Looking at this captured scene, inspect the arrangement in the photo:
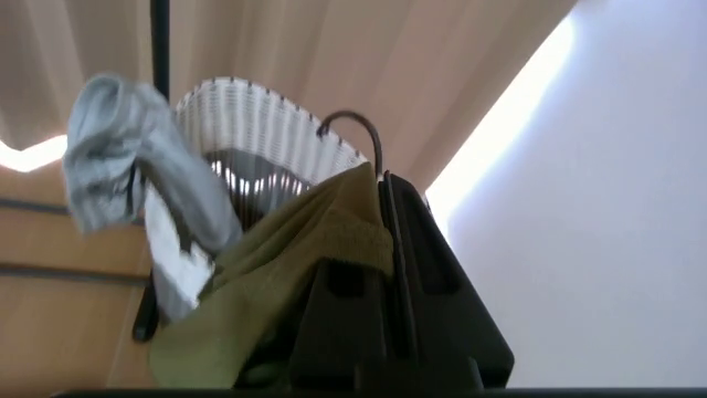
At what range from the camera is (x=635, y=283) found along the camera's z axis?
25.05 inches

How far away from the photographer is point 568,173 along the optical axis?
30.32 inches

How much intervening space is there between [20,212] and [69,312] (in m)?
0.269

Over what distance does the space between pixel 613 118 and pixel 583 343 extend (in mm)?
450

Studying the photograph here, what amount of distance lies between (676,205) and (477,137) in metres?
0.488

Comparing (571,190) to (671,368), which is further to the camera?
(571,190)

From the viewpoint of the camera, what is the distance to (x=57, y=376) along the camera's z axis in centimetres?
62.1

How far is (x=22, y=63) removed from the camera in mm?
721

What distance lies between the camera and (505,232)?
89.6 centimetres

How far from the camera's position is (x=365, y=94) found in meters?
0.909

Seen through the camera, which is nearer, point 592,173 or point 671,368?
point 671,368

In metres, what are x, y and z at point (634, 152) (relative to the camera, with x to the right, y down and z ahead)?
(0.528, -0.093, 0.662)

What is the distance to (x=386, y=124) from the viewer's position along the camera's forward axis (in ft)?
3.256

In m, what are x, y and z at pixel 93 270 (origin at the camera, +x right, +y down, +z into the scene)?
(-0.546, 0.144, 0.742)

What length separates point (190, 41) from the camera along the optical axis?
742mm

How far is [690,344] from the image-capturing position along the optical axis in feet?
1.820

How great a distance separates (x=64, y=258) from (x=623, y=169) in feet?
3.722

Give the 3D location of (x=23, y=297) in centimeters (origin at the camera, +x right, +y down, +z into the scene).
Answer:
(-62.6, 18.3, 67.0)

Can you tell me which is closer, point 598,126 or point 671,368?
point 671,368

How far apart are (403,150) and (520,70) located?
0.370 m

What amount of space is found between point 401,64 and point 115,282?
0.803 m
